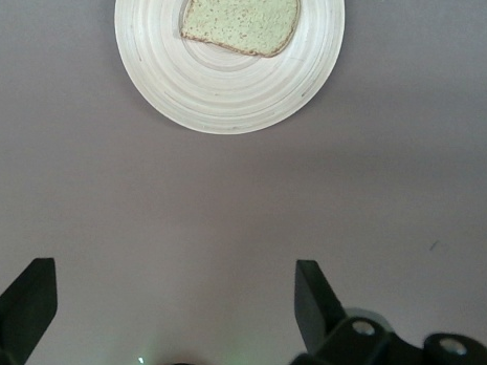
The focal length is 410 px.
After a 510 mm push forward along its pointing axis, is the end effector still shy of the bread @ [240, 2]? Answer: No.
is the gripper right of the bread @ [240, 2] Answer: No.
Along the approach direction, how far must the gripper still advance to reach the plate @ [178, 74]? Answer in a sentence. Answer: The axial distance from the jaws to the plate @ [178, 74] is 419 mm.
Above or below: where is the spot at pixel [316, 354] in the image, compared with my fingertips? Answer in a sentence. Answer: The spot at pixel [316, 354] appears below the fingertips in the image.
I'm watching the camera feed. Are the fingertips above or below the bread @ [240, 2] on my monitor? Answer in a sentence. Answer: In the photo, the fingertips are below the bread @ [240, 2].
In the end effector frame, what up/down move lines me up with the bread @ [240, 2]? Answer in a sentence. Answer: In the gripper's own frame, the bread @ [240, 2]'s up/down displacement from the approach line is 197 mm up.
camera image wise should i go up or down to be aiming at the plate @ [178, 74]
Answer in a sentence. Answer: Per the wrist feed, pointing the jaws at the plate @ [178, 74] needs a move up.
